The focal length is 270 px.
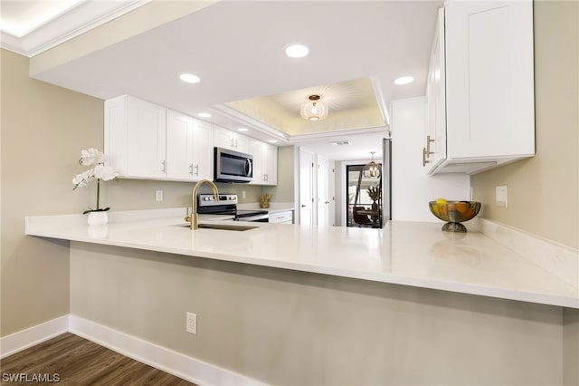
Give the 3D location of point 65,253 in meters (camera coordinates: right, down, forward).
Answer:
(-1.97, 0.53, 2.38)

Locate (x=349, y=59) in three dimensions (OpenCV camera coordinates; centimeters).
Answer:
(41, -91, 184)

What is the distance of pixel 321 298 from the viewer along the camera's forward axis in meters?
1.33

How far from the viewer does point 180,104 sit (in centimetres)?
279

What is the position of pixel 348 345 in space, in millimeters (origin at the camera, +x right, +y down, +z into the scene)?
(279, 718, 1270)

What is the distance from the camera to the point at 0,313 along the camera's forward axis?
1977 millimetres

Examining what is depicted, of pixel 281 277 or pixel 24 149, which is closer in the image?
pixel 281 277

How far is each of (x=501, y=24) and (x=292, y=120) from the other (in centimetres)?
365

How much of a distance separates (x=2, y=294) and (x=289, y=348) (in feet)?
7.24

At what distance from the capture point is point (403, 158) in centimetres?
261

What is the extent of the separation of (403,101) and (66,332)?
3.67m

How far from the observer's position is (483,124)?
1.13 metres

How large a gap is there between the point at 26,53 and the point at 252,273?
244 cm

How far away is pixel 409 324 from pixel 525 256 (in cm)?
53

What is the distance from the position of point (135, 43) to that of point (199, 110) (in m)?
1.29

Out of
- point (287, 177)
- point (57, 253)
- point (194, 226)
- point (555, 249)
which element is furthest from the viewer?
point (287, 177)

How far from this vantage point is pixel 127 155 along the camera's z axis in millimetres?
2506

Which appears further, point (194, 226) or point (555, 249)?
point (194, 226)

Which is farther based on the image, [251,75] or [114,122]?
[114,122]

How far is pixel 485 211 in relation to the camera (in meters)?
1.79

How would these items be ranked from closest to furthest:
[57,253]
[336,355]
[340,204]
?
[336,355], [57,253], [340,204]

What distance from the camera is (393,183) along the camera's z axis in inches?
105

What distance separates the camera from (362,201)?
7.83 metres
